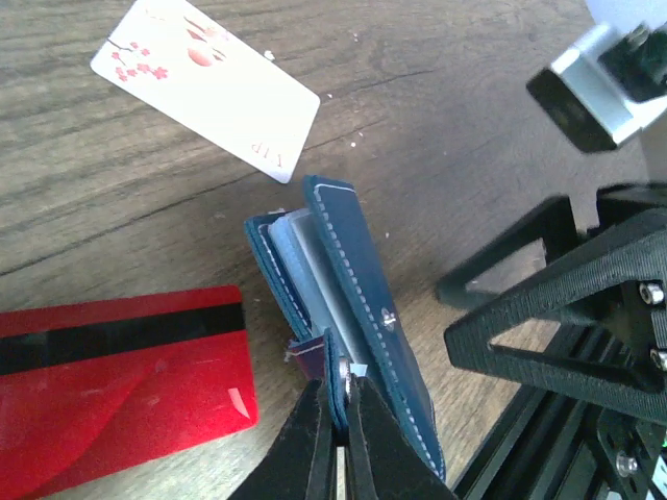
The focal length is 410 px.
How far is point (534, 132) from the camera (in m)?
0.318
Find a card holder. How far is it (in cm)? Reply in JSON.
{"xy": [339, 236], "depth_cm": 12.0}
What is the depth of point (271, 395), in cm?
15.8
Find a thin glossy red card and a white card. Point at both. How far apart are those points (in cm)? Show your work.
Thin glossy red card: pixel (115, 385), depth ≈ 13.0 cm
White card: pixel (168, 54), depth ≈ 16.4 cm
Gap in the image plane ≈ 12.3 cm
Depth gap = 16.4 - 13.0 = 3.4 cm
Straight-line distance = sqrt(gap in the image plane^2 + depth gap^2) = sqrt(12.3^2 + 3.4^2) = 12.8 cm
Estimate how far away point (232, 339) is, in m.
0.154
